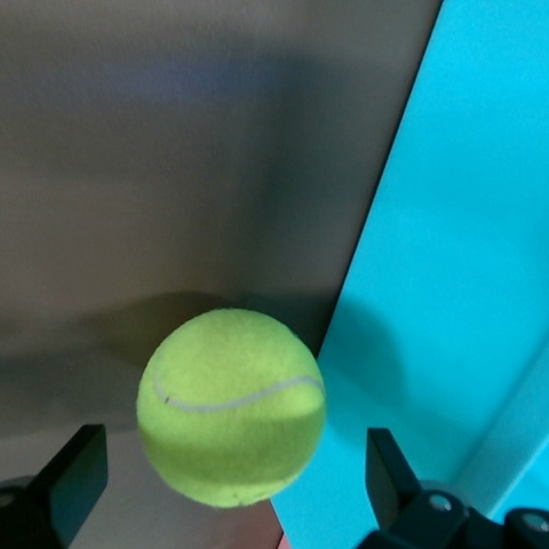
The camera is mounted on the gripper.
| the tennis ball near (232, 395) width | 6.6 centimeters |
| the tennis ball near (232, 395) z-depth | 14.2 centimeters |
